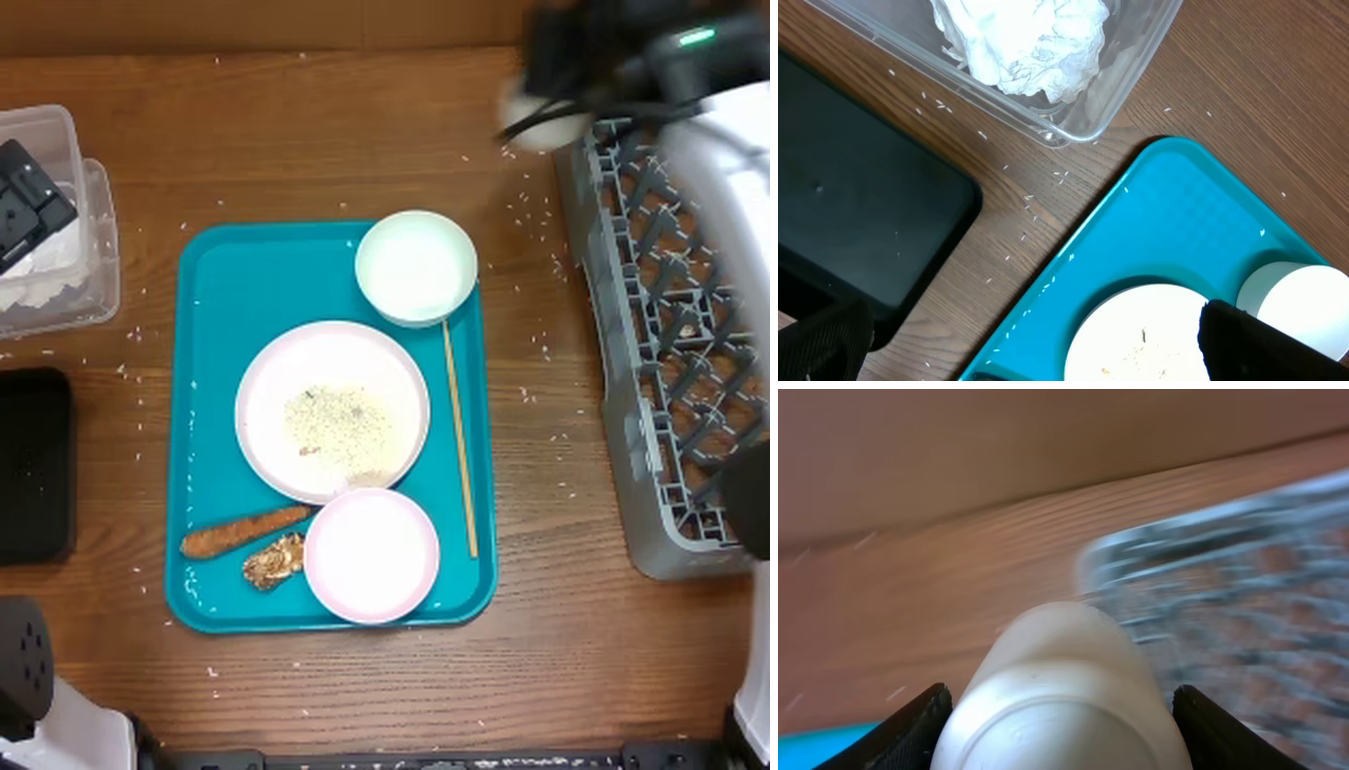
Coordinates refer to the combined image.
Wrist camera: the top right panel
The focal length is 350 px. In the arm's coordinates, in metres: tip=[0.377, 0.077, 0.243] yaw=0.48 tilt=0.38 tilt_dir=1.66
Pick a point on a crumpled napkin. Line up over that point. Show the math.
Crumpled napkin: pixel (1026, 43)
Going straight down, the gripper lands at: (998, 198)
Error right in the picture ≈ 0.024 m
Error up in the picture ≈ 0.140 m
Picture right, in the arm's axes = (cos(yaw), sin(yaw)) = (cos(0.48), sin(0.48)) = (0.887, 0.462)
Picture up, in the arm's axes = (-sin(yaw), cos(yaw)) = (-0.462, 0.887)
Move = error right × picture right + error up × picture up = 0.024 × (0.887, 0.462) + 0.140 × (-0.462, 0.887) = (-0.043, 0.135) m
Target = tip + move = (0.377, 0.077) + (-0.043, 0.135) = (0.334, 0.212) m
Distance to move = √((-0.043)² + 0.135²) = 0.142 m
Lined up to begin with (within 0.02 m)? 0.142 ≥ 0.02, so no
